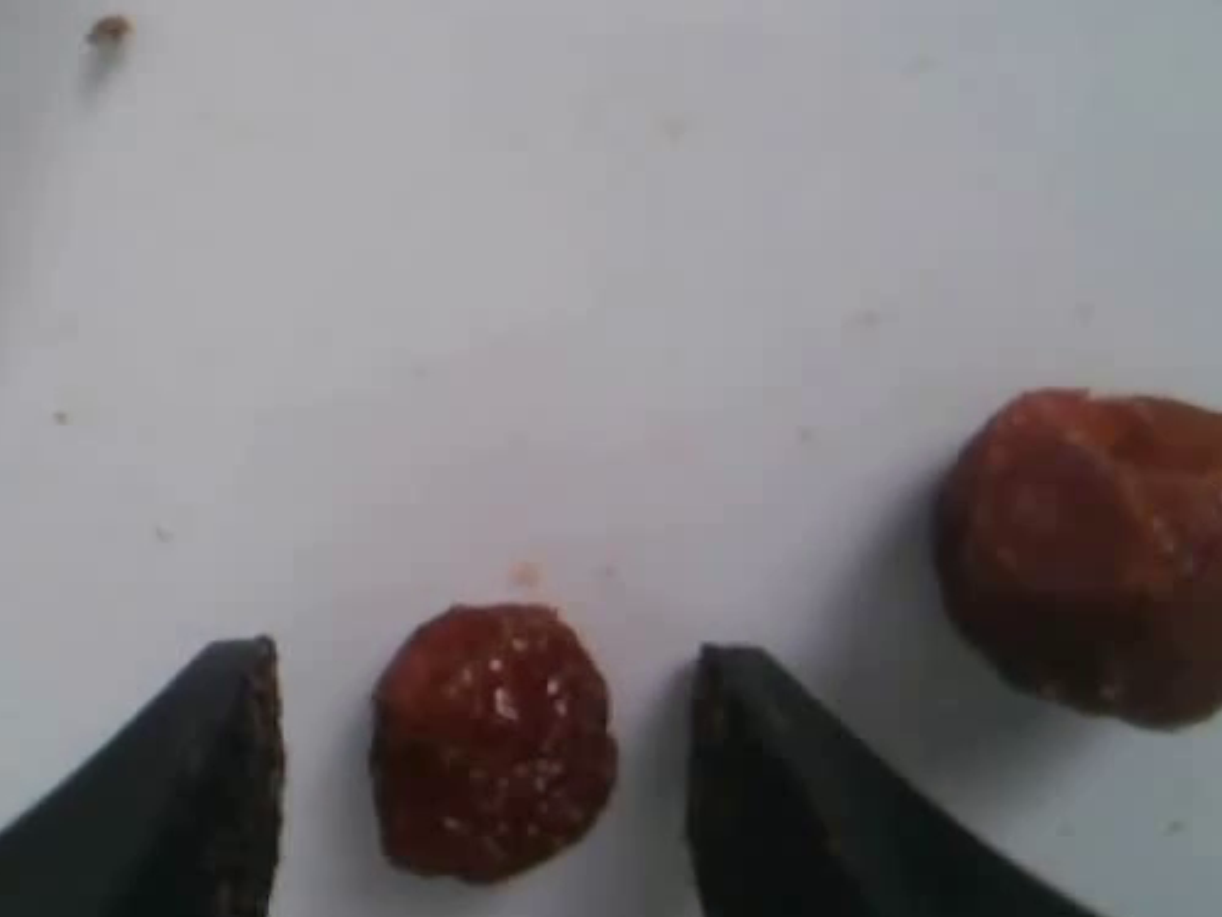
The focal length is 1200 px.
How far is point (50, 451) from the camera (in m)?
0.130
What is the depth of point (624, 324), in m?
0.116
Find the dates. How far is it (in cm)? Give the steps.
Position in the image: (494, 739)
Opposite edges: (486, 604), (499, 882)
Span in pixels = √((499 - 486)² + (882 - 604)²) = 278 px
Physical span ≈ 2.6 cm
Distance = focal length · physical span / span in pixels = 1200 · 2.6 / 278 = 11.2 cm
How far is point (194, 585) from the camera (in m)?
0.131
